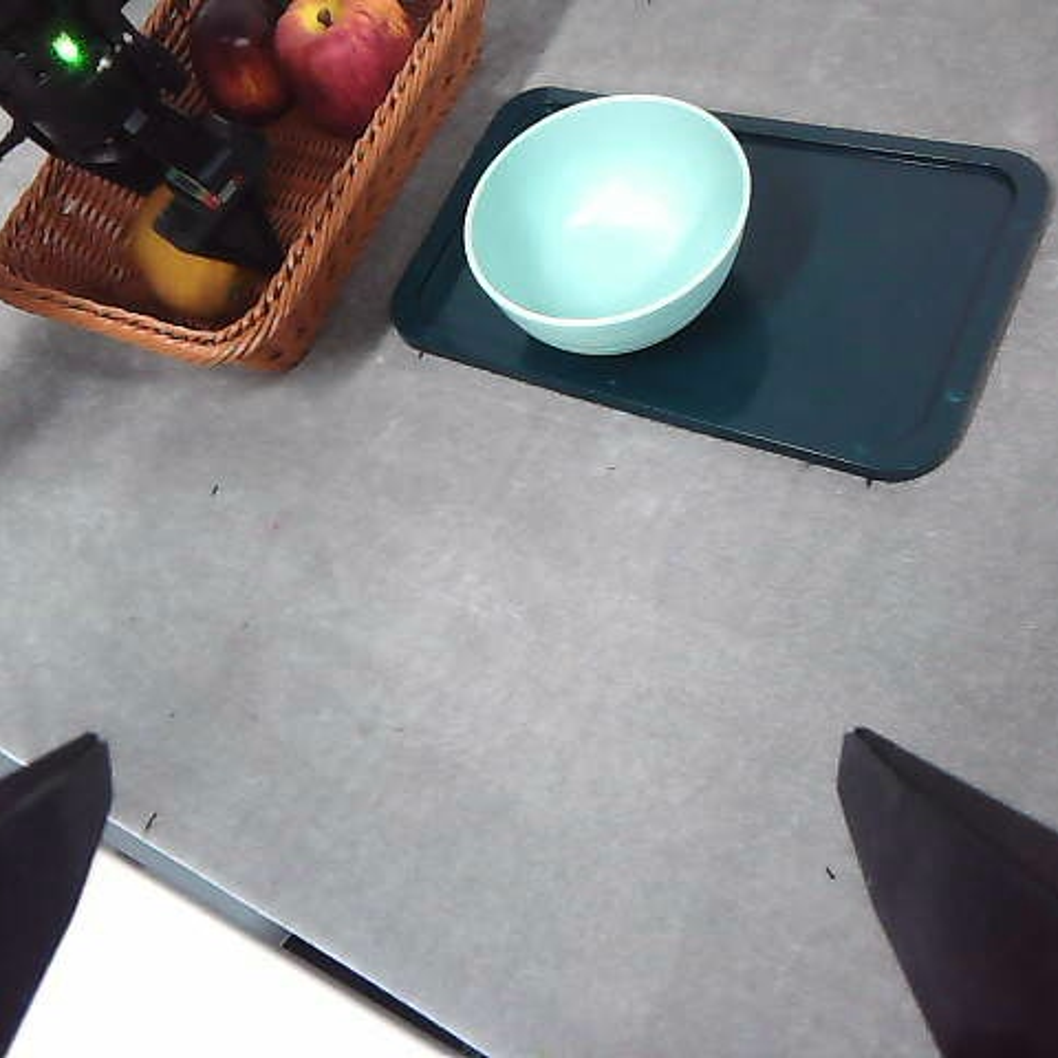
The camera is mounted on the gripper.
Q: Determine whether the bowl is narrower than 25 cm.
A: Yep
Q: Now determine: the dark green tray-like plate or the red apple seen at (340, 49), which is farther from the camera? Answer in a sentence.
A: Seen from the camera, of the dark green tray-like plate and the red apple seen at (340, 49) the further one is the red apple.
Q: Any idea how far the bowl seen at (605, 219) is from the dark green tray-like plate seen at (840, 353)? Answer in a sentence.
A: distance from the bowl seen at (605, 219) to the dark green tray-like plate seen at (840, 353) is roughly 12.8 cm
